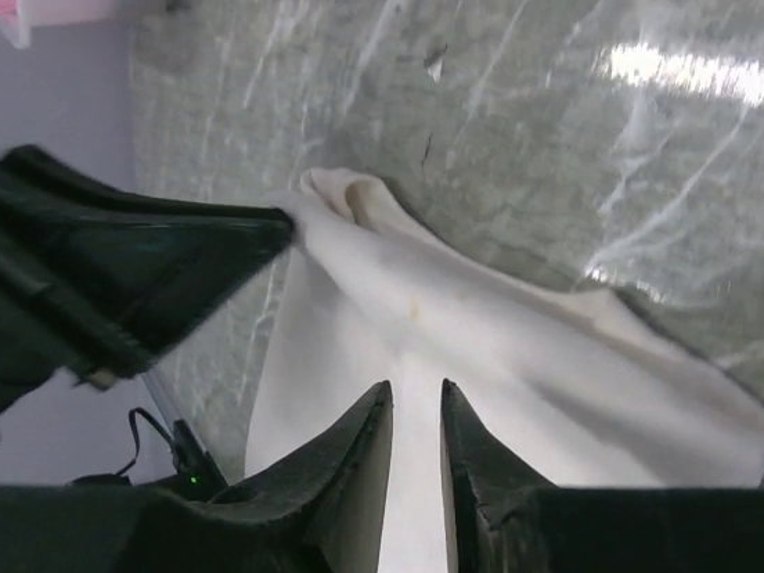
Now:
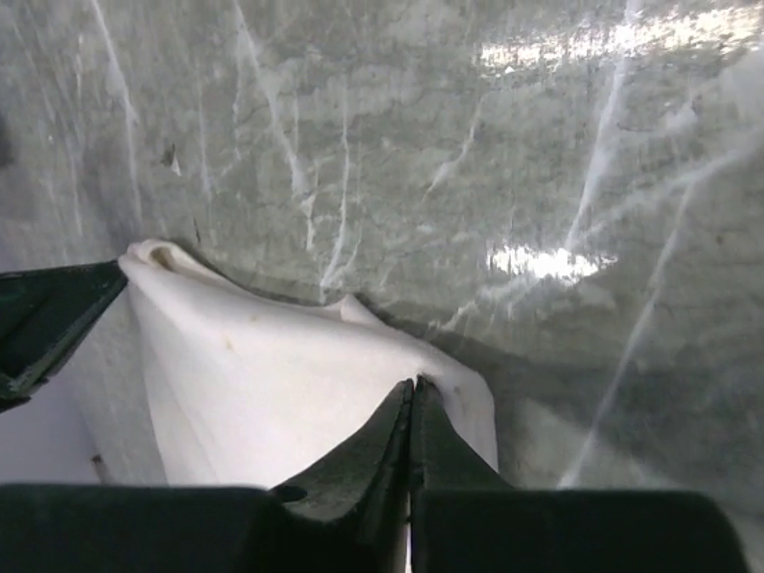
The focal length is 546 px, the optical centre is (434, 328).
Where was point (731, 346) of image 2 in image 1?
out of view
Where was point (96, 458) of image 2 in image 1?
hidden
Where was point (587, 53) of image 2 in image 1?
out of view
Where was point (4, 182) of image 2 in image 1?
[164, 27]
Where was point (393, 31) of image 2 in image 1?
out of view
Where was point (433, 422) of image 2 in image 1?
on the gripper
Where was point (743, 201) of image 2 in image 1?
out of view
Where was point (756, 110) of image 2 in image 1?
out of view
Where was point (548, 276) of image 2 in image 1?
out of view
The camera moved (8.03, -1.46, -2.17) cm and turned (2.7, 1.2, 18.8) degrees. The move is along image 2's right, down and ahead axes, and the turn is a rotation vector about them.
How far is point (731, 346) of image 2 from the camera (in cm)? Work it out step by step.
In image 1: out of view, so can't triangulate
Depth ≈ 10.7 cm
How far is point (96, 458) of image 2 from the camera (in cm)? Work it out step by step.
In image 1: hidden, so can't triangulate
Depth ≈ 76.9 cm
